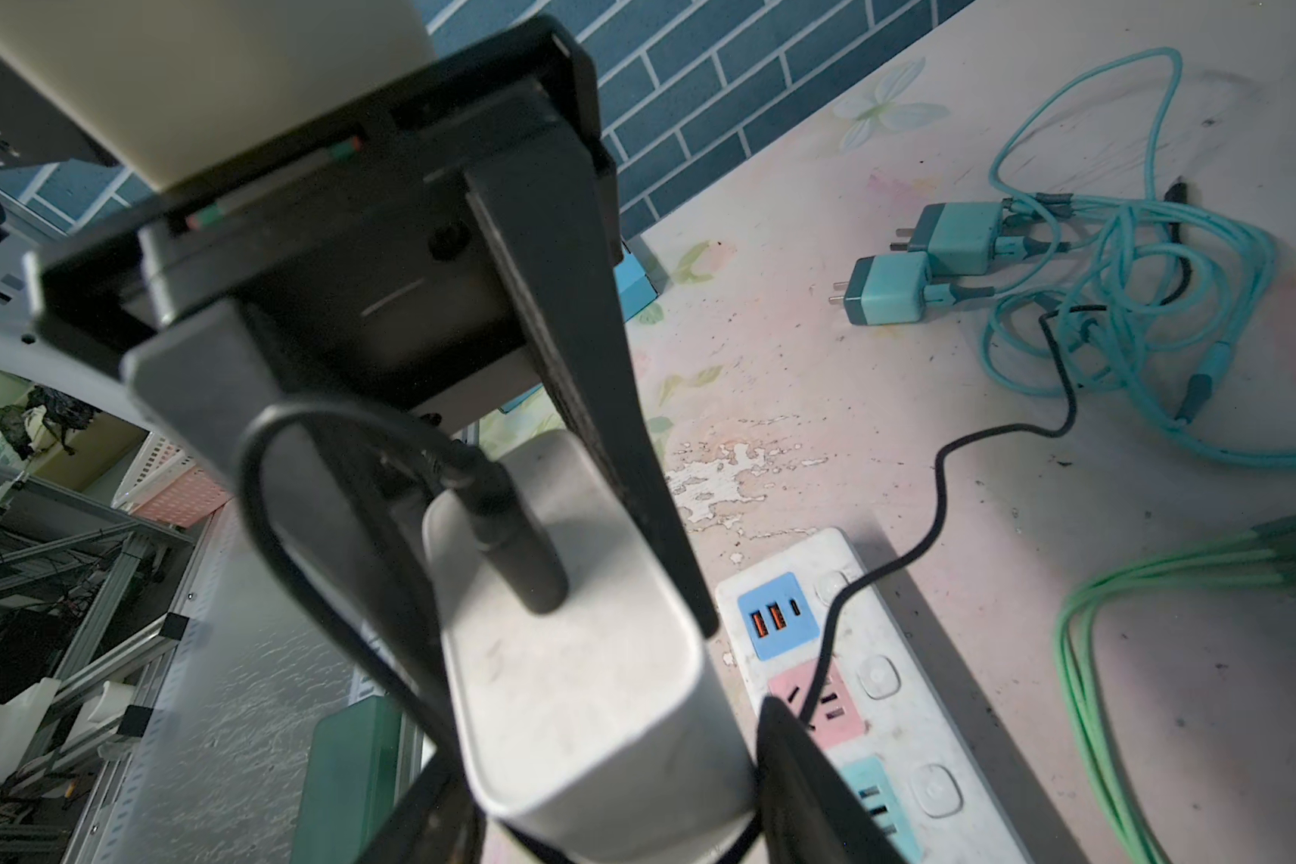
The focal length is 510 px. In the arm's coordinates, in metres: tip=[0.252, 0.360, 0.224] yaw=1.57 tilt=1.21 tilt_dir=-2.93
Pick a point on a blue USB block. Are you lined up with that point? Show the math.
Blue USB block: at (781, 623)
Going straight down, the gripper lands at: (609, 728)
Offset right in the picture ≈ 0.000 m
Offset up in the picture ≈ 0.077 m
Picture right, in the arm's axes = (cos(yaw), sin(yaw)) = (cos(1.57), sin(1.57)) = (0.001, 1.000)
Picture up, in the arm's axes = (-sin(yaw), cos(yaw)) = (-1.000, 0.001)
Move = offset right × picture right + offset up × picture up = 0.000 × (0.001, 1.000) + 0.077 × (-1.000, 0.001) = (-0.077, 0.000) m
Goal = tip + move = (0.252, 0.360) + (-0.077, 0.000) = (0.175, 0.360) m
Length of the move = √((-0.077)² + 0.000²) = 0.077 m
Lined up (within 0.02 m)? 0.077 ≥ 0.02, so no
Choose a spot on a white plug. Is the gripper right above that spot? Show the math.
White plug: at (604, 752)
Going straight down, the gripper lands at: (609, 728)
Offset right in the picture ≈ 0.019 m
Offset up in the picture ≈ -0.010 m
Picture right, in the arm's axes = (cos(yaw), sin(yaw)) = (cos(1.57), sin(1.57)) = (0.001, 1.000)
Picture up, in the arm's axes = (-sin(yaw), cos(yaw)) = (-1.000, 0.001)
Move = offset right × picture right + offset up × picture up = 0.019 × (0.001, 1.000) + (-0.010) × (-1.000, 0.001) = (0.010, 0.019) m
Goal = tip + move = (0.252, 0.360) + (0.010, 0.019) = (0.262, 0.379) m
Length of the move = √(0.010² + 0.019²) = 0.021 m
Lined up (within 0.02 m)? 0.021 ≥ 0.02, so no
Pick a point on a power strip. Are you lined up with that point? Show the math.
Power strip: at (887, 737)
Going straight down, the gripper lands at: (609, 728)
Offset right in the picture ≈ 0.034 m
Offset up in the picture ≈ 0.024 m
Picture right, in the arm's axes = (cos(yaw), sin(yaw)) = (cos(1.57), sin(1.57)) = (0.001, 1.000)
Picture up, in the arm's axes = (-sin(yaw), cos(yaw)) = (-1.000, 0.001)
Move = offset right × picture right + offset up × picture up = 0.034 × (0.001, 1.000) + 0.024 × (-1.000, 0.001) = (-0.024, 0.034) m
Goal = tip + move = (0.252, 0.360) + (-0.024, 0.034) = (0.228, 0.394) m
Length of the move = √((-0.024)² + 0.034²) = 0.042 m
Lined up (within 0.02 m)? 0.042 ≥ 0.02, so no
